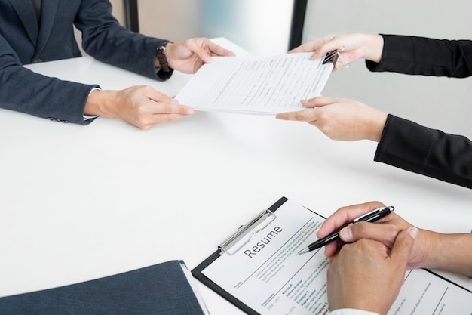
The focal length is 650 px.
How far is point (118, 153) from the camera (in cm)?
109.3
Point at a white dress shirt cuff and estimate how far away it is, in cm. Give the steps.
Pixel: (91, 115)
Opposite edges: (87, 119), (94, 88)
Size in the image = √((94 - 87)² + (119 - 88)²) = 32 px
True size ≈ 5.9 cm
Depth = focal length × true size / size in the image = 650 × 5.9 / 32 = 119.8 cm
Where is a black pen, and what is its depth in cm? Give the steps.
Pixel: (336, 233)
Opposite edges: (298, 254), (392, 206)
Size in the image = √((392 - 298)² + (254 - 206)²) = 106 px
True size ≈ 14.8 cm
Depth = focal length × true size / size in the image = 650 × 14.8 / 106 = 90.8 cm
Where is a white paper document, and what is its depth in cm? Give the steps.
Pixel: (256, 83)
Opposite edges: (176, 95), (329, 75)
Size in the image = √((329 - 176)² + (95 - 75)²) = 154 px
True size ≈ 27.6 cm
Depth = focal length × true size / size in the image = 650 × 27.6 / 154 = 116.5 cm
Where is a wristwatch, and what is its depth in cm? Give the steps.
Pixel: (163, 57)
Opposite edges: (162, 41), (164, 71)
Size in the image = √((164 - 162)² + (71 - 41)²) = 30 px
True size ≈ 6.2 cm
Depth = focal length × true size / size in the image = 650 × 6.2 / 30 = 134.3 cm
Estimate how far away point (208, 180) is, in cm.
103.7
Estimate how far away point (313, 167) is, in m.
1.080
